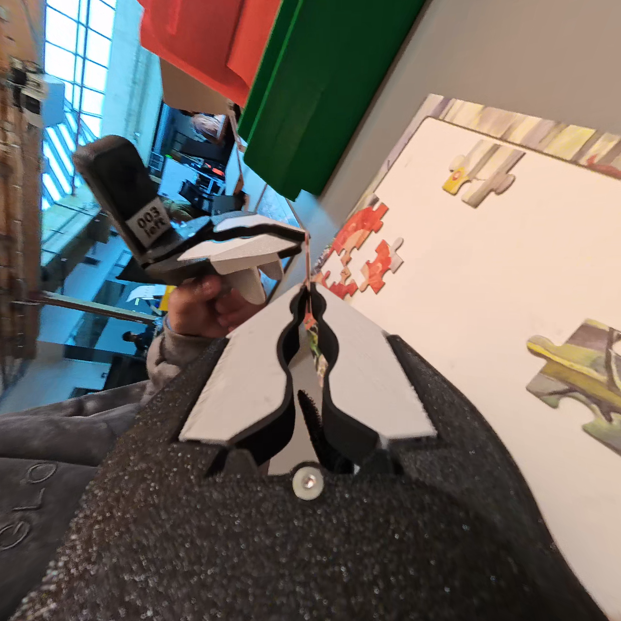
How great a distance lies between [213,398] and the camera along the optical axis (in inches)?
2.88

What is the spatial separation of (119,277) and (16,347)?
18.443ft

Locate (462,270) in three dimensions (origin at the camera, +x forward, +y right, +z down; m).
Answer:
(0.149, 0.085, -0.023)

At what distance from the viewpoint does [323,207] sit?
324 millimetres

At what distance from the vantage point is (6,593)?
0.223 metres

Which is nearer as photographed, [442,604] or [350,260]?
[442,604]

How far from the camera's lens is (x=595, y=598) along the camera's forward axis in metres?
0.082

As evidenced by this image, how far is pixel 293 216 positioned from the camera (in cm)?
39.5

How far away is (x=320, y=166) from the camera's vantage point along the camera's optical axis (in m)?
0.319

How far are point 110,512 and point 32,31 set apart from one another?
564.0 centimetres

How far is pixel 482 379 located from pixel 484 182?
109mm

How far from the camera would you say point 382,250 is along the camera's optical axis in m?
0.211

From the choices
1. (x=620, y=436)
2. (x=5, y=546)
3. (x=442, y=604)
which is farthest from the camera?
(x=5, y=546)

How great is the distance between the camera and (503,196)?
14.0 centimetres

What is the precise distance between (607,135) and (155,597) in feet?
0.649

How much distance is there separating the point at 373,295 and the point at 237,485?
17.3cm

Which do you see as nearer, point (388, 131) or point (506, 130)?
point (506, 130)

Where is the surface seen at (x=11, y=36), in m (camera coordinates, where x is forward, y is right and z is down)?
(3.171, -3.498, -3.215)

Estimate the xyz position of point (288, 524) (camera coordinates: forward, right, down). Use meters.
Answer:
(0.046, -0.004, 0.037)

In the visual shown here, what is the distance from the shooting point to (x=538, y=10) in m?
0.151

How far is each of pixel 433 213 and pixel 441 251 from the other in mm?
31

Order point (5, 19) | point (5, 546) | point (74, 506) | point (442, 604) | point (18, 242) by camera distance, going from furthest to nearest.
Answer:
1. point (18, 242)
2. point (5, 19)
3. point (74, 506)
4. point (5, 546)
5. point (442, 604)

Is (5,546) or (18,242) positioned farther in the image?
(18,242)
